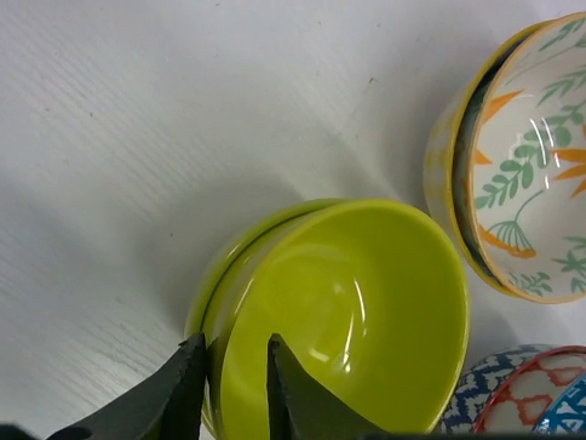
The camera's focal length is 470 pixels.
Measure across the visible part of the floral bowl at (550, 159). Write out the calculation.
Actual size ≈ 11.5 cm
Edges: (546, 23), (546, 302)
Apparent size = 302 - 23 = 279 px
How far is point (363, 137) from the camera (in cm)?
23.3
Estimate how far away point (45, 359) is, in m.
0.203
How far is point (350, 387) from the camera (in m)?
0.213
